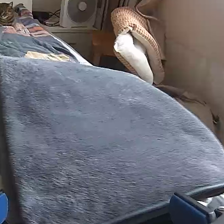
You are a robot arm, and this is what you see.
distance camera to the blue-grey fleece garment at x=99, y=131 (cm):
34
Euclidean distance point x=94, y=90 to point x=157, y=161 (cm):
17
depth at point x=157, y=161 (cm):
31
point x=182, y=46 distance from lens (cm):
136
